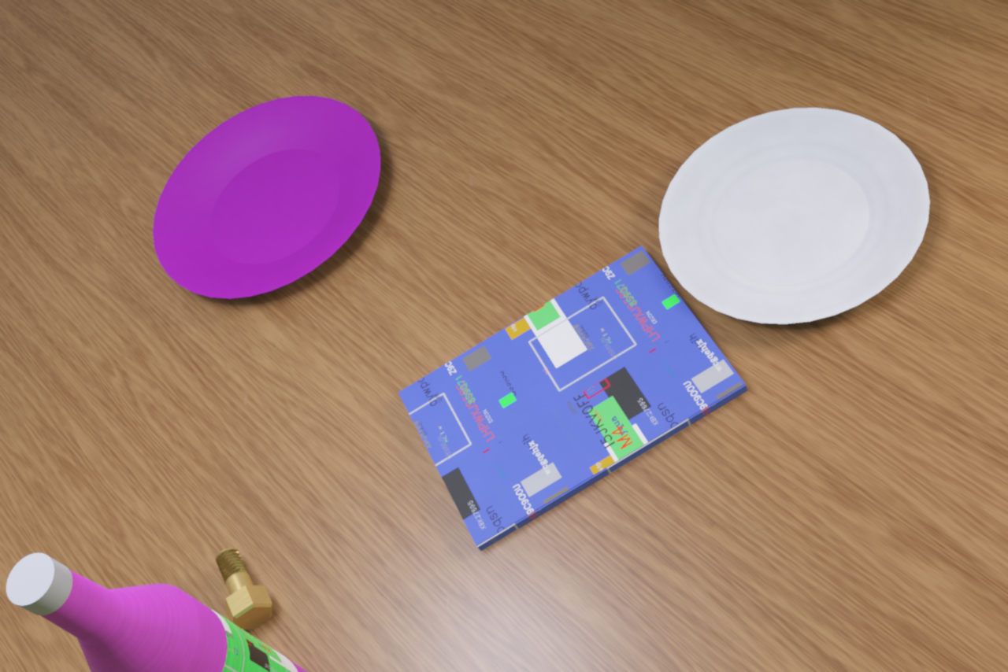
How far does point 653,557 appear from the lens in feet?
2.894

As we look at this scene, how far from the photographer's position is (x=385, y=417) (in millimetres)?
1018

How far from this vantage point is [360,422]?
3.358 ft

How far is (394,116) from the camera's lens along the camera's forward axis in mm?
1200

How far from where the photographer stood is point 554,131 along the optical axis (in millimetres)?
1124

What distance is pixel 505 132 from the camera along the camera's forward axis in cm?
114.2

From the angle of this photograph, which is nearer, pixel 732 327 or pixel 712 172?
pixel 732 327

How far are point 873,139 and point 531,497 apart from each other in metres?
0.405

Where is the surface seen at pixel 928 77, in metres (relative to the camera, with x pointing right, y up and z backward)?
(0.358, 0.218, -1.025)

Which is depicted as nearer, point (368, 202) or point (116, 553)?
point (116, 553)

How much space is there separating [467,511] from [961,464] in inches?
14.22

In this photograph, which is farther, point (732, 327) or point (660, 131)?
point (660, 131)

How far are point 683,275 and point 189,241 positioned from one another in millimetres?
495

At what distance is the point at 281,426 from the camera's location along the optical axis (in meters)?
1.047

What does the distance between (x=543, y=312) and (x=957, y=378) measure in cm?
32.7

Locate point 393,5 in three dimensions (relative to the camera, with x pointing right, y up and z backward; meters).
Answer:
(-0.117, 0.350, -1.286)

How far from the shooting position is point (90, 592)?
691mm
